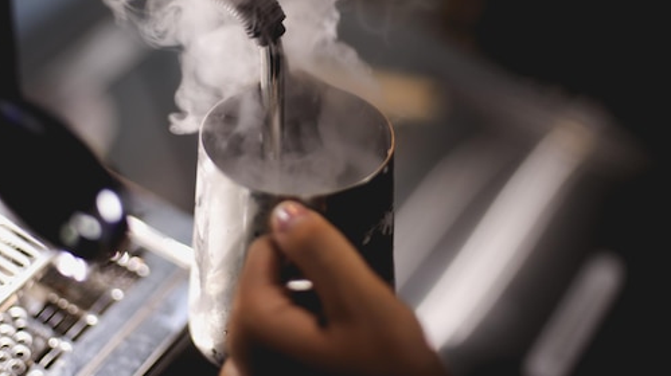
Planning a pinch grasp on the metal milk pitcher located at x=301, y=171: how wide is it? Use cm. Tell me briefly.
Probably around 10.4 cm.
